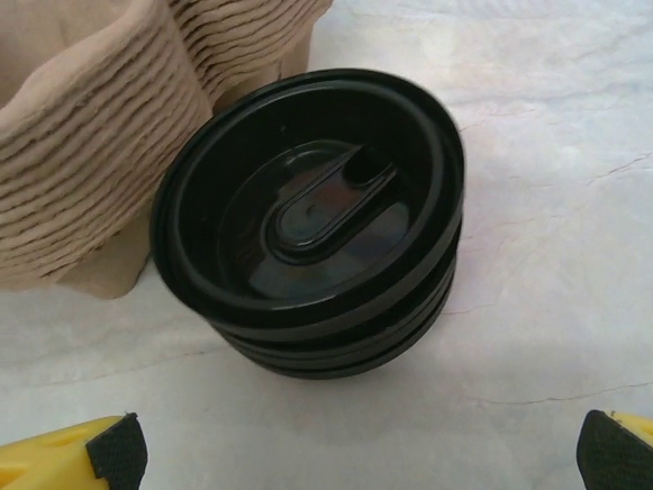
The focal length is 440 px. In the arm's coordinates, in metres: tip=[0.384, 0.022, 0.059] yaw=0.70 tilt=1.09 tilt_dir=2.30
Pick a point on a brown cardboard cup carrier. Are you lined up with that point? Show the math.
Brown cardboard cup carrier: pixel (110, 83)
Spot straight below the gripper: (370, 483)
Offset right in the image ≈ -0.065 m
Offset up in the image ≈ 0.083 m
Image right, in the arm's axes = (cos(yaw), sin(yaw)) = (cos(0.70), sin(0.70)) = (0.765, 0.644)
Image up, in the arm's axes = (-sin(yaw), cos(yaw)) = (-0.644, 0.765)
Move = offset right * image right + offset up * image up = -0.065 * (0.765, 0.644) + 0.083 * (-0.644, 0.765) = (-0.103, 0.022) m
Goal = tip + move = (0.384, 0.022) + (-0.103, 0.022) = (0.281, 0.044) m
Length of the move = sqrt((-0.103)^2 + 0.022^2) = 0.105 m
Lined up (within 0.02 m)? 0.105 >= 0.02, so no
